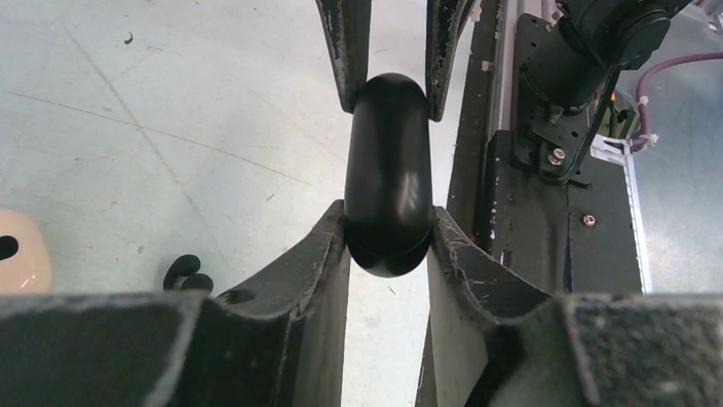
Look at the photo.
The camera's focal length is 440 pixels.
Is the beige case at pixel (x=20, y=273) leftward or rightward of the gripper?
left

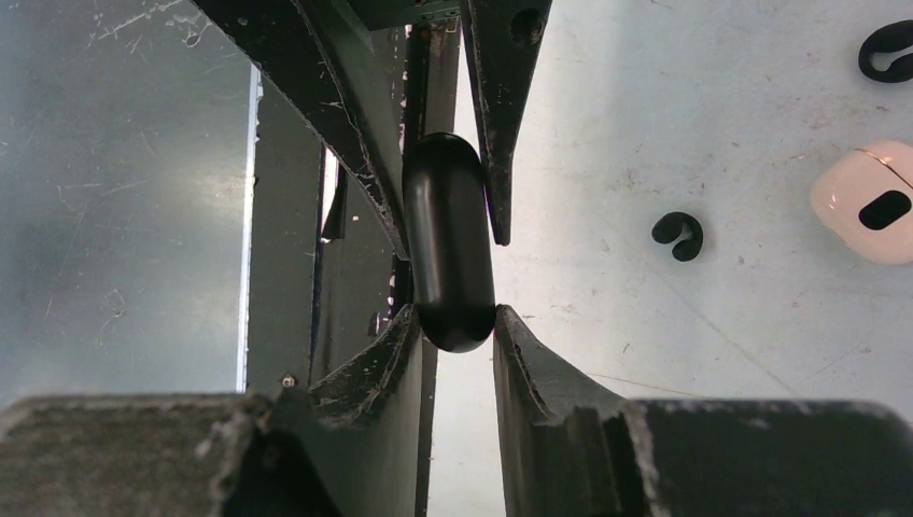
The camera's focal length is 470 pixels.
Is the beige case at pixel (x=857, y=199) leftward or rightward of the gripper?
right

